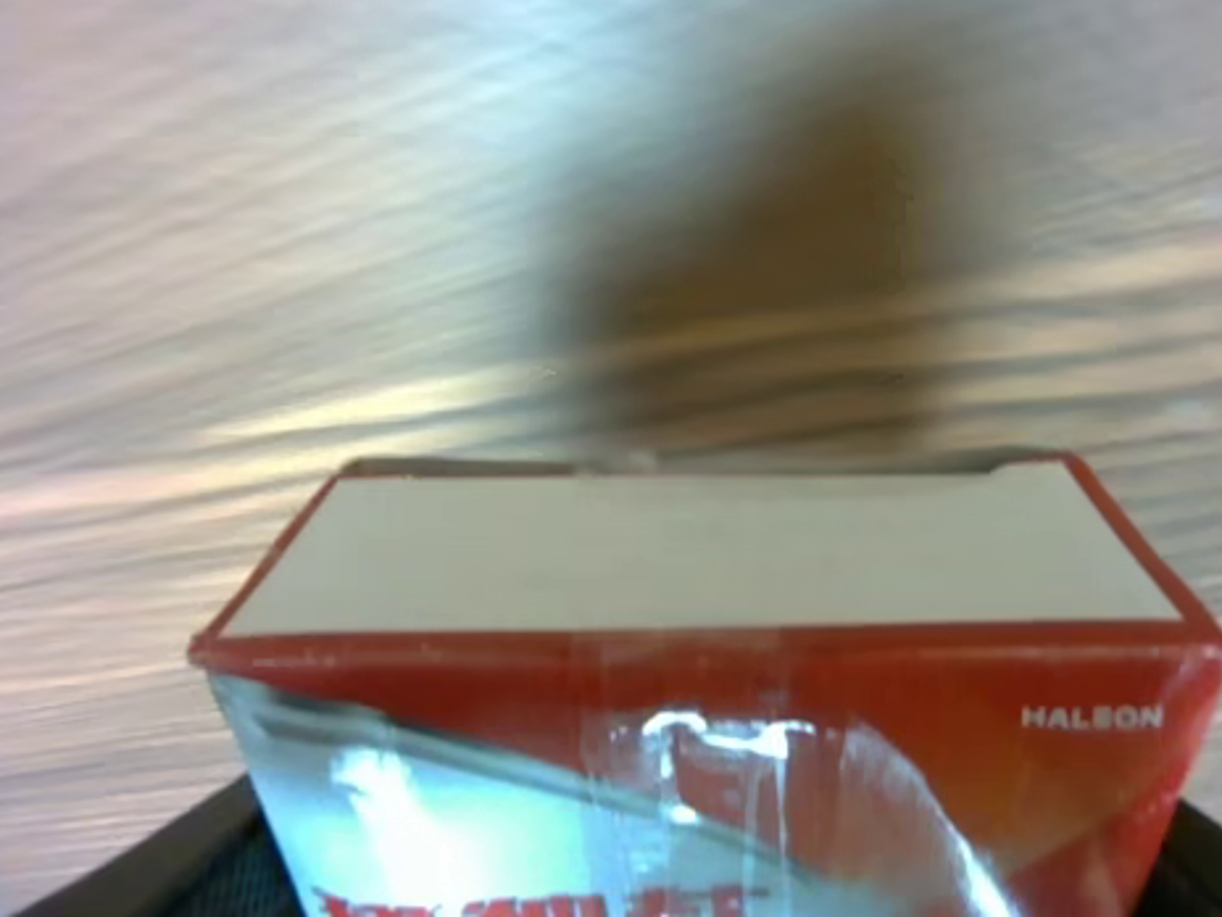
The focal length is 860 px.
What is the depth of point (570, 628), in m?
0.058
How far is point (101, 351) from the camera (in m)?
0.148
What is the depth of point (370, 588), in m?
0.062
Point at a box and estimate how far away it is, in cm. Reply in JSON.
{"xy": [651, 694], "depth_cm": 5.6}
